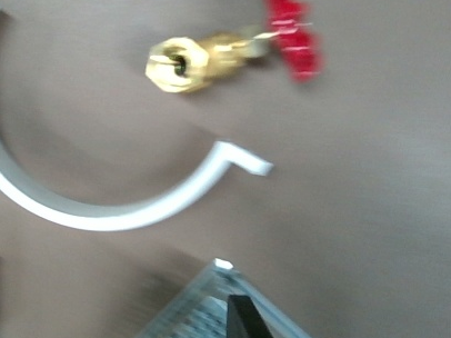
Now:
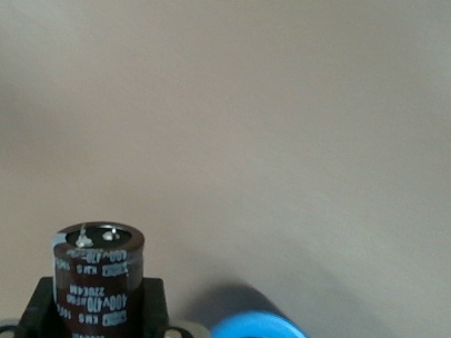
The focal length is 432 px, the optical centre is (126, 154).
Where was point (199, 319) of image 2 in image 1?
out of view
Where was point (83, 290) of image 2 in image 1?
moved
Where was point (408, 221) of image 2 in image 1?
out of view
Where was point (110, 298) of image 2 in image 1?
moved
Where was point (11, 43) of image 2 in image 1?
out of view
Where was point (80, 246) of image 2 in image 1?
moved
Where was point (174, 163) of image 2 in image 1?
out of view
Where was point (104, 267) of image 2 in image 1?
moved
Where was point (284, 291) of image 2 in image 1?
out of view
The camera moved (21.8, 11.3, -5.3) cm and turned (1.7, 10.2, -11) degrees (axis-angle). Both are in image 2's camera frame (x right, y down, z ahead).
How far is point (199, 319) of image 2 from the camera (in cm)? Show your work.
Match in image 1: out of view, so can't triangulate
Depth by eye ≈ 32.0 cm
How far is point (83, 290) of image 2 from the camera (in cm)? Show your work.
Match in image 1: it moved, so can't triangulate
Depth by eye ≈ 13.1 cm
